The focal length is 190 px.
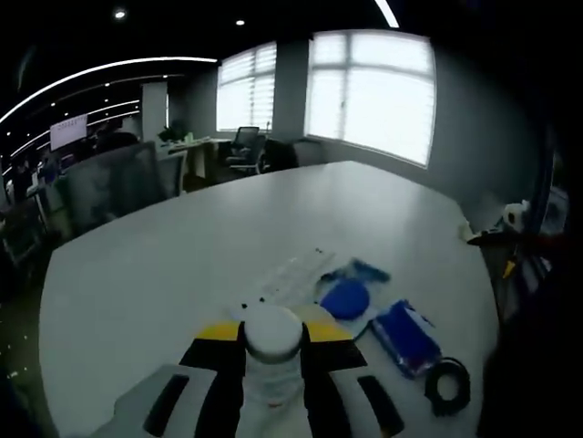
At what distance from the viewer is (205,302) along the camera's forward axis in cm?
30.6

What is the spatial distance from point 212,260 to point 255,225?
0.562 ft

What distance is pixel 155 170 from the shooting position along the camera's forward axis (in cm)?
73.2

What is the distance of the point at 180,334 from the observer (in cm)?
24.4

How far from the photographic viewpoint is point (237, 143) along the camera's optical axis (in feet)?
8.894

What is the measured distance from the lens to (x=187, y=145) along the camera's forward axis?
8.588 feet

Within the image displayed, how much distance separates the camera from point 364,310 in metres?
0.289

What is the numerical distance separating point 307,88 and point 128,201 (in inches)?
107.10

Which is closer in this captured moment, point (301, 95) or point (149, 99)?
point (301, 95)

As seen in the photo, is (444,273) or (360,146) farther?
(360,146)

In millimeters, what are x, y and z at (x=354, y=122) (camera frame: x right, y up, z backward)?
(922, 1398, -2090)

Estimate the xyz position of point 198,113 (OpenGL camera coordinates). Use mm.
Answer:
(-2283, 3142, -4112)

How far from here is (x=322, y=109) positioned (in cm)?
229.6

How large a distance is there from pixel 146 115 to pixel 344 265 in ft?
18.526

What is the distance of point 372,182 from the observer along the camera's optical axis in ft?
3.194

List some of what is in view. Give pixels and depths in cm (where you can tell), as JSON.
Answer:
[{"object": "clear plastic strip", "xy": [296, 274]}, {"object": "coiled black cable", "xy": [446, 385]}, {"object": "blue disc", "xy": [346, 297], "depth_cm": 31.2}, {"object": "clear water bottle", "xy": [271, 370]}, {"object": "blue wipes pack", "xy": [405, 336], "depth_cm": 22.6}]

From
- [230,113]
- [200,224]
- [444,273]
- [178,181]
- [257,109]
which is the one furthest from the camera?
[230,113]

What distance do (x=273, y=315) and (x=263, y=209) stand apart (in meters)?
0.541
